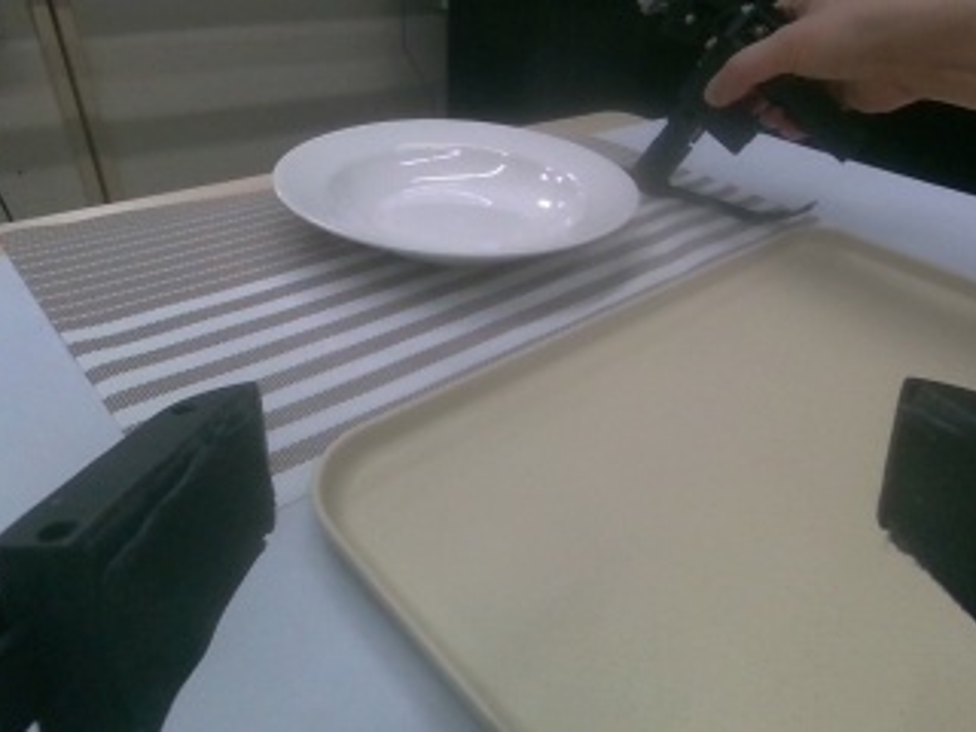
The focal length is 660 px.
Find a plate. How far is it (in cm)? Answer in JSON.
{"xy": [452, 190], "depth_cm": 44.5}
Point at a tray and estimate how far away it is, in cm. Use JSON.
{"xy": [596, 516], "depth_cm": 22.9}
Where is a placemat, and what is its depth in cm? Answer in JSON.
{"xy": [202, 297], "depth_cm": 32.8}
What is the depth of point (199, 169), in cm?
146.9
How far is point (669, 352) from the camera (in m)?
0.32
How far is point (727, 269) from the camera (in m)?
0.38
